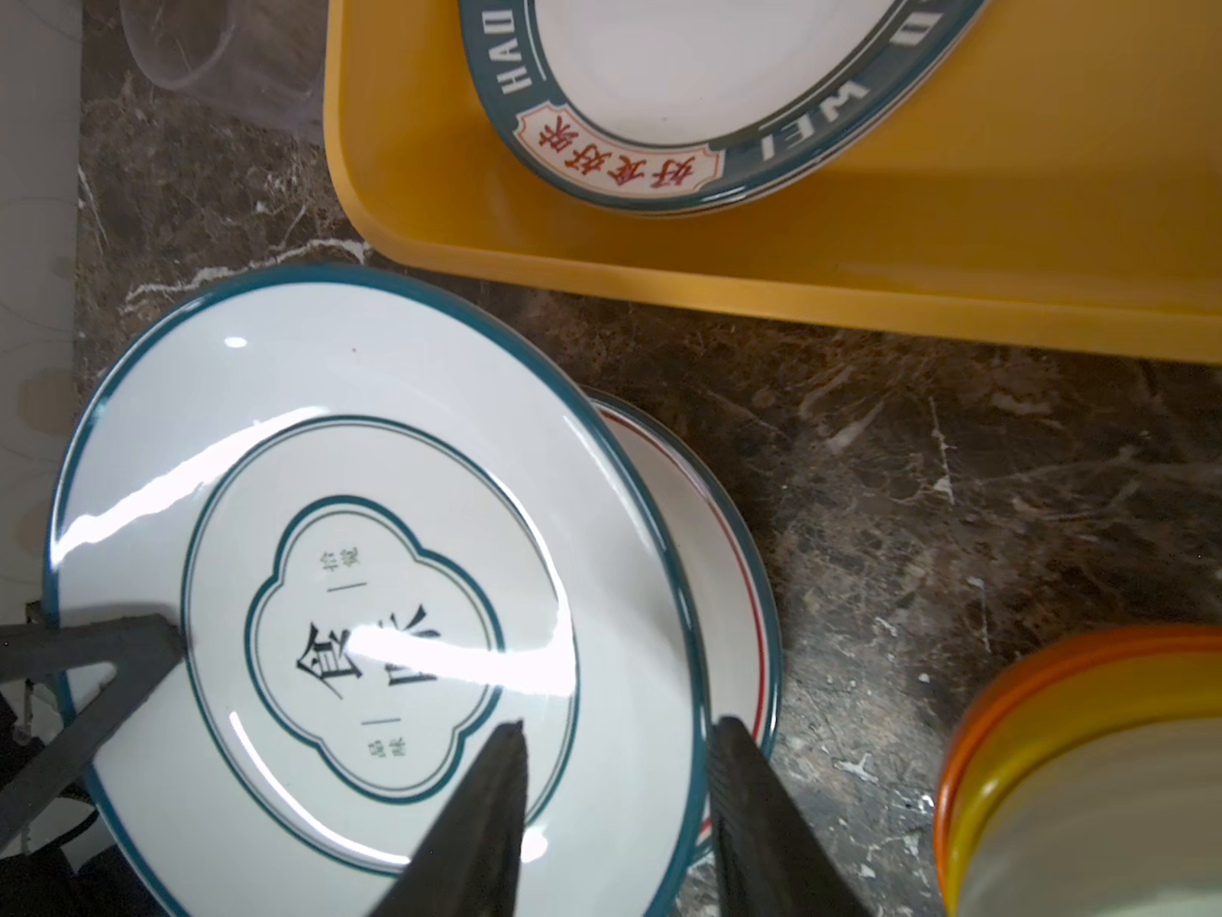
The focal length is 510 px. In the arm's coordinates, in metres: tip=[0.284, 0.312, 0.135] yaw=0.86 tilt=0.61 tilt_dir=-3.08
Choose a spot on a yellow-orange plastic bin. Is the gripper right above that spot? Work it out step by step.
Yellow-orange plastic bin: at (1100, 192)
Spot straight below the gripper: (659, 690)
Offset right in the picture ≈ 0.103 m
Offset up in the picture ≈ 0.119 m
Picture right, in the arm's axes = (cos(yaw), sin(yaw)) = (cos(0.86), sin(0.86)) = (0.652, 0.758)
Picture up, in the arm's axes = (-sin(yaw), cos(yaw)) = (-0.758, 0.652)
Move = offset right × picture right + offset up × picture up = 0.103 × (0.652, 0.758) + 0.119 × (-0.758, 0.652) = (-0.023, 0.156) m
New position = tip + move = (0.284, 0.312) + (-0.023, 0.156) = (0.261, 0.468) m
Length of the move = √((-0.023)² + 0.156²) = 0.158 m
Lined up (within 0.02 m)? 0.158 ≥ 0.02, so no
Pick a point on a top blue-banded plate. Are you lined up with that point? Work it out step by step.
Top blue-banded plate: at (341, 479)
Spot straight below the gripper: (659, 690)
Offset right in the picture ≈ -0.094 m
Offset up in the picture ≈ 0.042 m
Picture right, in the arm's axes = (cos(yaw), sin(yaw)) = (cos(0.86), sin(0.86)) = (0.652, 0.758)
Picture up, in the arm's axes = (-sin(yaw), cos(yaw)) = (-0.758, 0.652)
Move = offset right × picture right + offset up × picture up = -0.094 × (0.652, 0.758) + 0.042 × (-0.758, 0.652) = (-0.093, -0.044) m
New position = tip + move = (0.284, 0.312) + (-0.093, -0.044) = (0.191, 0.268) m
Length of the move = √((-0.093)² + (-0.044)²) = 0.103 m
Lined up (within 0.02 m)? 0.103 ≥ 0.02, so no
